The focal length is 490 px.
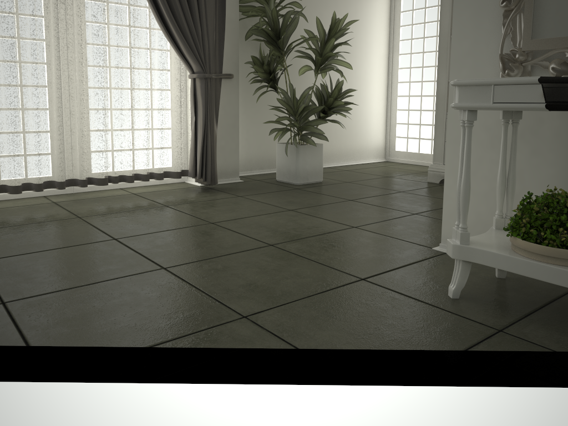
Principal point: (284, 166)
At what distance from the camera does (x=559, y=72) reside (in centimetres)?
194

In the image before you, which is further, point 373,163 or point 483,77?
point 373,163

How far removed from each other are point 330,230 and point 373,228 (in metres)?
0.26

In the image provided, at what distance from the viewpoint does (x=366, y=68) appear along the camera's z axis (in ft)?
19.4

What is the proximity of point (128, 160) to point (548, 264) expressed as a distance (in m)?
3.02

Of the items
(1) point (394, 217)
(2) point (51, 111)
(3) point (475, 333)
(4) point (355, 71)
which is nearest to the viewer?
(3) point (475, 333)

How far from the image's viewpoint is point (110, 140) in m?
3.73

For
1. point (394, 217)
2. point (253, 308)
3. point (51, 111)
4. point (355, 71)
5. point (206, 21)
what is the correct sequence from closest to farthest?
point (253, 308)
point (394, 217)
point (51, 111)
point (206, 21)
point (355, 71)

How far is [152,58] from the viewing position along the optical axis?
389 centimetres

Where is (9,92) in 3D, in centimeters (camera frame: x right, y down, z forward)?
(-180, -49, 320)

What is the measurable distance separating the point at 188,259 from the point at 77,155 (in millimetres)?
1775

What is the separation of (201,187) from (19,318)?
2608mm

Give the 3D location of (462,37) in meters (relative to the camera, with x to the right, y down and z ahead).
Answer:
(0.83, -0.60, 2.27)

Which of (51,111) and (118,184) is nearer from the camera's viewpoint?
(51,111)

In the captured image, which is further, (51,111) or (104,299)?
(51,111)

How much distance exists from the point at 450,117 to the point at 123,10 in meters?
2.57

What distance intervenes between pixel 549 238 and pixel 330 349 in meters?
0.79

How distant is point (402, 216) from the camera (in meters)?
3.18

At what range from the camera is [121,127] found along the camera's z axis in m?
3.76

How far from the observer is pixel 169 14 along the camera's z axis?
3.62 metres

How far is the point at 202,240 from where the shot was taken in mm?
2563

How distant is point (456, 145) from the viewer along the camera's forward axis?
2.34 m

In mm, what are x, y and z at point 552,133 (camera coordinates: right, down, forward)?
(1093, -136, 1995)
